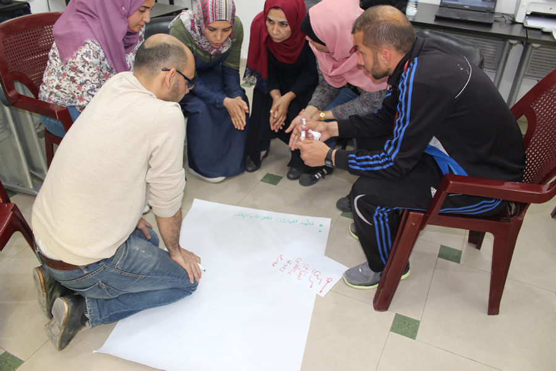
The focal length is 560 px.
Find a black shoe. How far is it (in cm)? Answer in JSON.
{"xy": [65, 319], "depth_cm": 201.7}
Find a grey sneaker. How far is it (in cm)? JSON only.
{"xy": [366, 276], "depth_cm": 238.1}
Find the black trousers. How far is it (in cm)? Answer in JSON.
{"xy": [398, 197], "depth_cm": 212.2}
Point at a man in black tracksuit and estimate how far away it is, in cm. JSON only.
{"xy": [416, 134], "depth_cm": 197.4}
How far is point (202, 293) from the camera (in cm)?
233.5
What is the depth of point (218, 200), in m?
2.95
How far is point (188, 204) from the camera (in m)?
2.90
